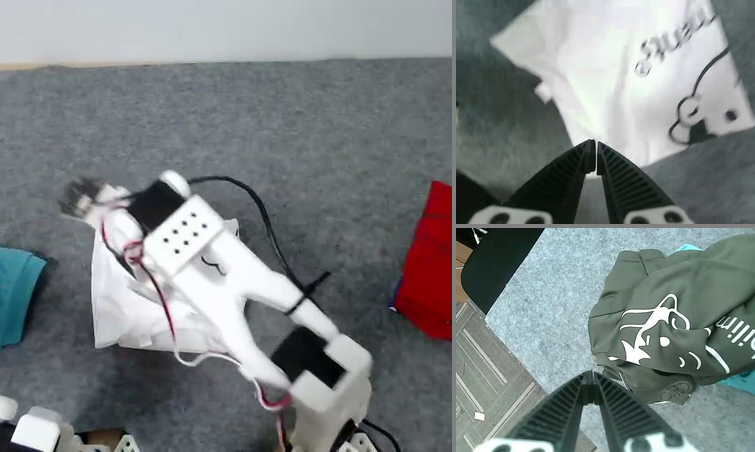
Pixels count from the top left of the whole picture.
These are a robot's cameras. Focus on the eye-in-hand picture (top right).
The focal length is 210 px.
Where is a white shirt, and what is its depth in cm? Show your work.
Position in the image: (643, 79)
Edge pixels: (542, 101), (725, 34)
Size in pixels = sqrt((725 - 542)^2 + (101 - 34)^2) = 195 px
Real size: about 17.4 cm
Depth = focal length * real size / size in pixels = 210 * 17.4 / 195 = 18.7 cm
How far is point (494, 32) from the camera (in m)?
0.178
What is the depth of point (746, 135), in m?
0.219
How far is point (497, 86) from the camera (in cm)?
19.6
